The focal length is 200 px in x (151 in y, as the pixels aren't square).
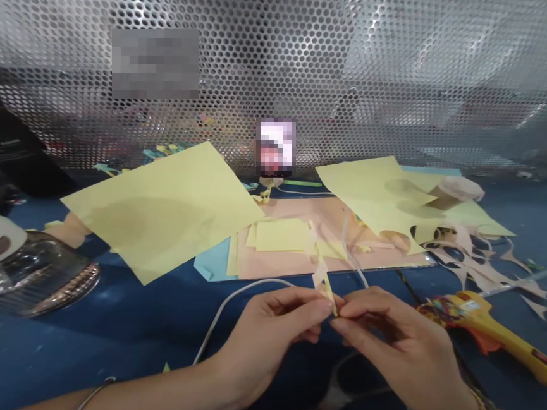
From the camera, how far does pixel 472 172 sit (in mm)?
603

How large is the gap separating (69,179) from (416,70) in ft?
2.71

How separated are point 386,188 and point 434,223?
136 mm

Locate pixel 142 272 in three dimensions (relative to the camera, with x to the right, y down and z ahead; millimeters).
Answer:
(-186, 126, 292)

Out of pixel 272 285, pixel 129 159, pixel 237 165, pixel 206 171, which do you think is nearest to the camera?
pixel 272 285

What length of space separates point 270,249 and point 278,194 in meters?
0.18

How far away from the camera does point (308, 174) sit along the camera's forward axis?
0.52 metres

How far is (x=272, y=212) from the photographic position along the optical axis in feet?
1.33

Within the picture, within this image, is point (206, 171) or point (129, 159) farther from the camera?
point (129, 159)

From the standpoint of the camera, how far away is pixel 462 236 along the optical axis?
1.091 feet

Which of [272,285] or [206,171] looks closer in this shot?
[272,285]

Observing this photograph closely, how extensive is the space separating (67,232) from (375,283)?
474 mm

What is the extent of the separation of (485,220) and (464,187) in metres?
0.09

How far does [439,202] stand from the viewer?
410mm

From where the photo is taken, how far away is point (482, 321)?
0.24 metres

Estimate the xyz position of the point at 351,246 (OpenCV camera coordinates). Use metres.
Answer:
(0.131, 0.092, 0.337)

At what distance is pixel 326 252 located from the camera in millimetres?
327

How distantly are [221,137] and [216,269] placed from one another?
0.41 meters

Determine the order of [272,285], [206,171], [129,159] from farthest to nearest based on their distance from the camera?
[129,159] → [206,171] → [272,285]

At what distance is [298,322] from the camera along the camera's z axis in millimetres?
168

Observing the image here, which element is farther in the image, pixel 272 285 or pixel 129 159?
pixel 129 159

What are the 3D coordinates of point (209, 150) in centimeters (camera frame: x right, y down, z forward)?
(-10.2, -11.8, 31.3)

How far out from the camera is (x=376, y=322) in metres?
0.20
